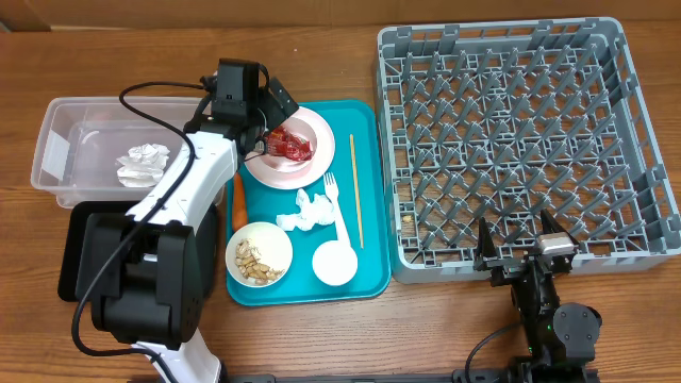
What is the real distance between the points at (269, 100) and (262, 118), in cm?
4.3
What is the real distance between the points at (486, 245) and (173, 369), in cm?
45.0
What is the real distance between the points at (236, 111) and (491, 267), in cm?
42.8
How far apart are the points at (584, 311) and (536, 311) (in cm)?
8.1
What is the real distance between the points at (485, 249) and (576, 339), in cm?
16.9
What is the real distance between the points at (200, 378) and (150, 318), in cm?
19.9
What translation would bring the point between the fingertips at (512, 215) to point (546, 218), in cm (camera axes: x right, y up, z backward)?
4.9, -0.4, 1.0
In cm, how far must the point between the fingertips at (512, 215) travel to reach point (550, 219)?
5.5
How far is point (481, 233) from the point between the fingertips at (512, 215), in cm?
5.6
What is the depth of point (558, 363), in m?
0.60
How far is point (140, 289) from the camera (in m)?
0.48
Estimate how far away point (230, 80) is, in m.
0.67
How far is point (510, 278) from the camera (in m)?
0.69
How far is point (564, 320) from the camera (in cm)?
59.1
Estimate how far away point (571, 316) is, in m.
0.59
